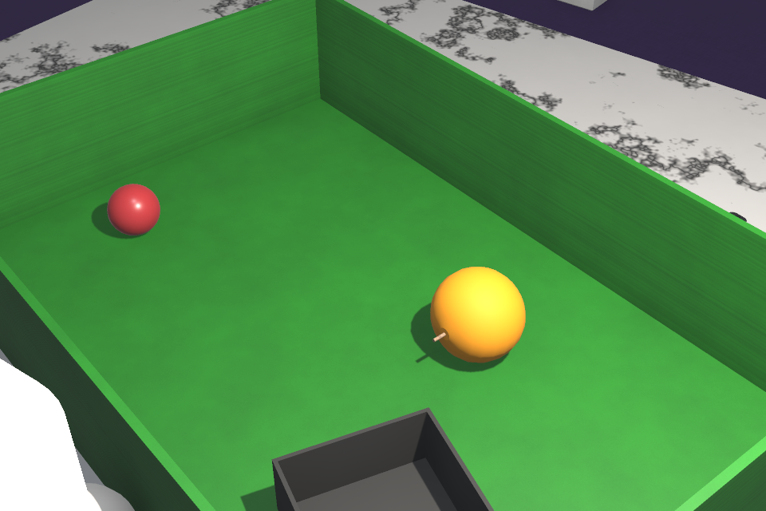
### the depth at the ball near (133,209) (mm)?
841

### What's the depth to point (228,390) (mm)?
730

### is point (282,43) further away than 550 mm from cam
yes

### distance the ball near (133,209) and point (17,101)
I need it in mm.
124

### I'd like the distance from the camera to point (148,106). I need it in mm.
912

### Work out how far point (508,138) is from the camera's viewpoint. I need it in mm.
834

